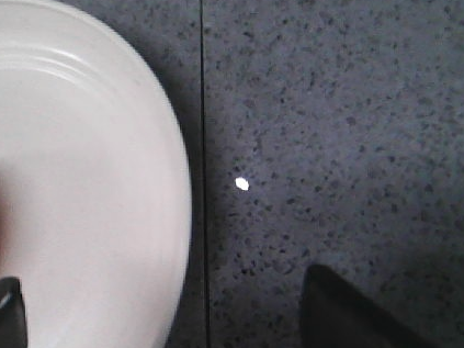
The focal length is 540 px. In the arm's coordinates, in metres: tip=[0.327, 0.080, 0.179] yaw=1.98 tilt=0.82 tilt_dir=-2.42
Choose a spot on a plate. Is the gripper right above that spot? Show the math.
Plate: at (12, 91)
Going straight down, the gripper lands at: (237, 340)
Offset right in the image ≈ -0.088 m
Offset up in the image ≈ 0.105 m
Image right, in the arm's axes = (cos(yaw), sin(yaw)) = (cos(1.98), sin(1.98)) = (-0.398, 0.917)
Image up, in the arm's axes = (-sin(yaw), cos(yaw)) = (-0.917, -0.398)
Move = offset right * image right + offset up * image up = -0.088 * (-0.398, 0.917) + 0.105 * (-0.917, -0.398) = (-0.061, -0.122) m
Goal = tip + move = (0.327, 0.080) + (-0.061, -0.122) = (0.266, -0.042) m
Distance to move = sqrt((-0.061)^2 + (-0.122)^2) = 0.136 m
Lined up (within 0.02 m)? 0.136 >= 0.02, so no
